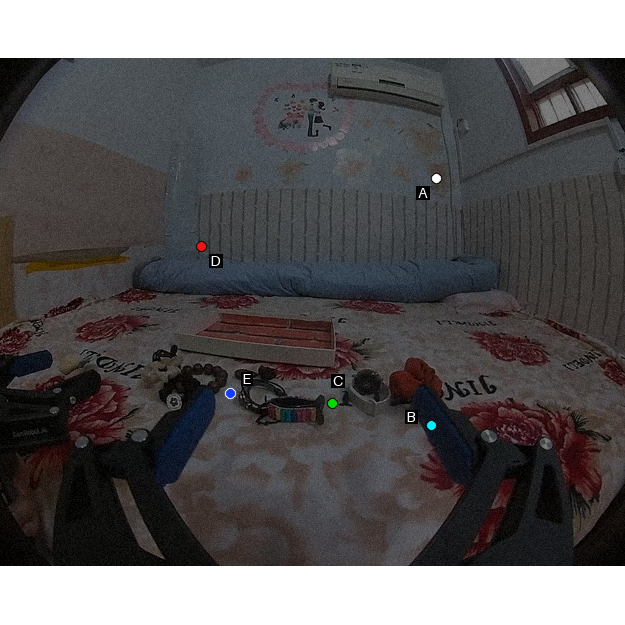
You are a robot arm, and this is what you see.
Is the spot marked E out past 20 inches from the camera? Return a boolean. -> false
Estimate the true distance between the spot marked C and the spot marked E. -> approx. 5.8 inches
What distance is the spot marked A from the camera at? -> approx. 51.8 inches
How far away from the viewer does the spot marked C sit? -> approx. 12.4 inches
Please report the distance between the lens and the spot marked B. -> approx. 3.4 inches
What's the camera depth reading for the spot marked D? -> approx. 57.8 inches
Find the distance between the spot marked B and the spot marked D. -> approx. 66.2 inches
